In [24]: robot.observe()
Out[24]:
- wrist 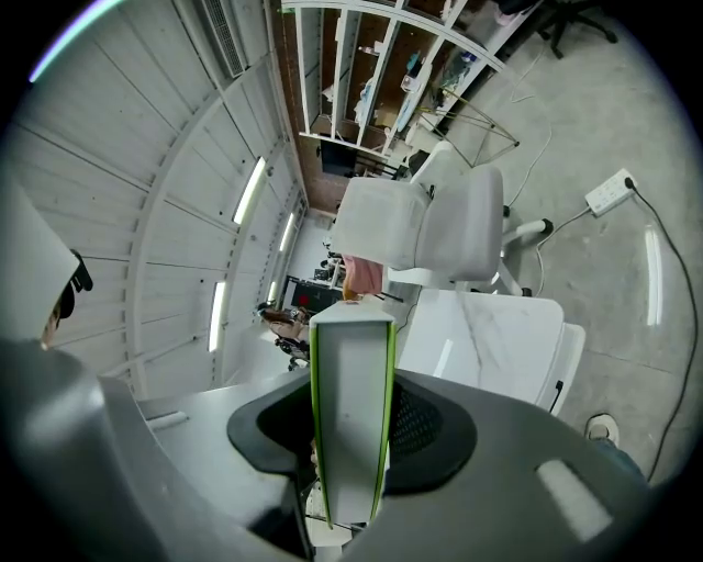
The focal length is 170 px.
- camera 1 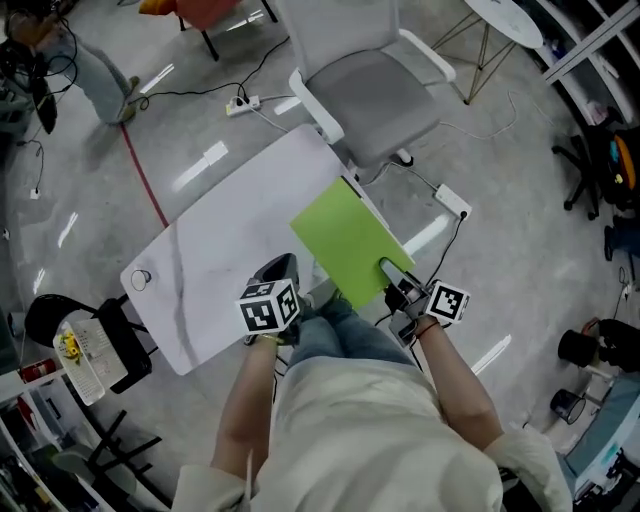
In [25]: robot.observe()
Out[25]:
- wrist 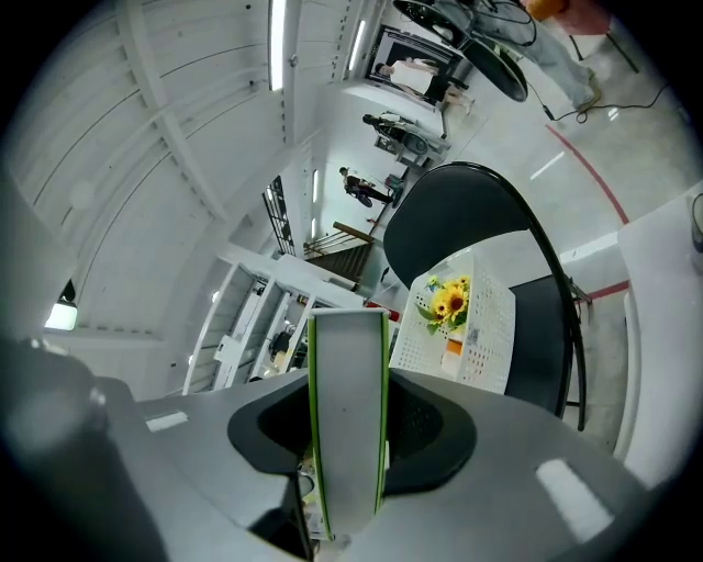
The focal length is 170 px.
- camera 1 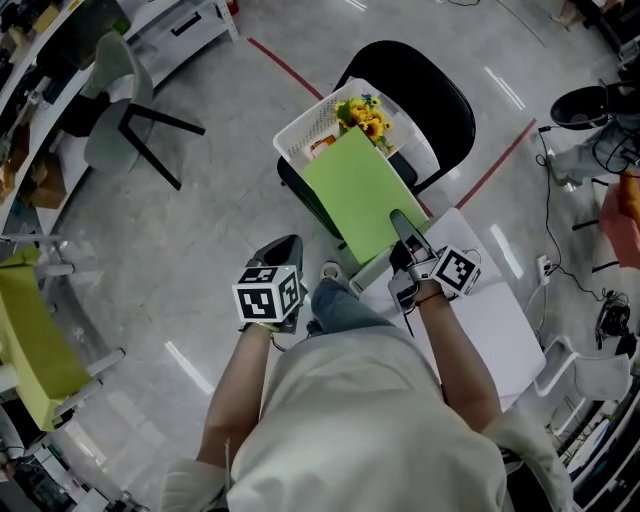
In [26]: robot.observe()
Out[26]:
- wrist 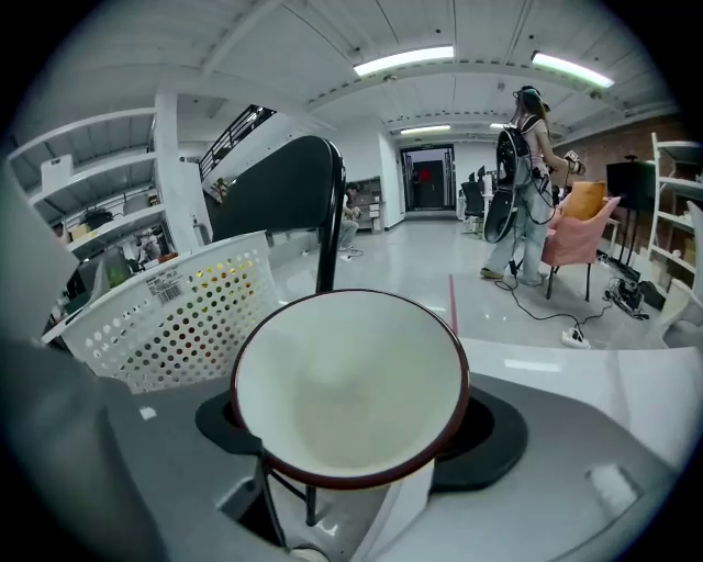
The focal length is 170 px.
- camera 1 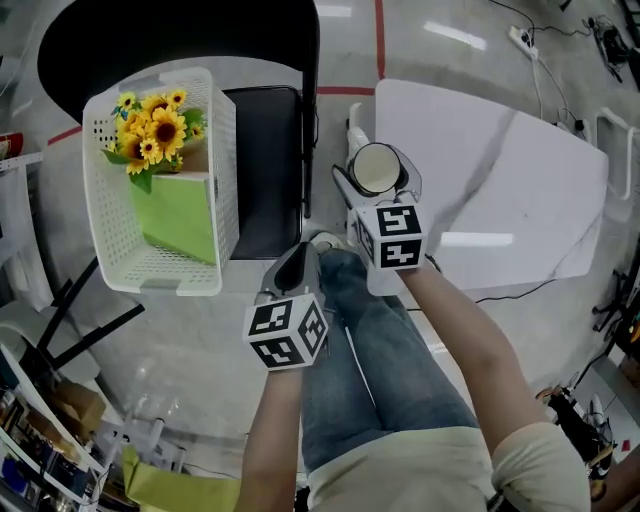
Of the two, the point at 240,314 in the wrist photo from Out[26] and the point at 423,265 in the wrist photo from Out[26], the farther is the point at 423,265 in the wrist photo from Out[26].
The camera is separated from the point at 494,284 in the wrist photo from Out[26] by 4 feet.
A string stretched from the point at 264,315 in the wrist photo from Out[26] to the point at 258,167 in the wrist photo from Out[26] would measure 1 foot.
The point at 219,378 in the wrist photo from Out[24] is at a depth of 10 feet.
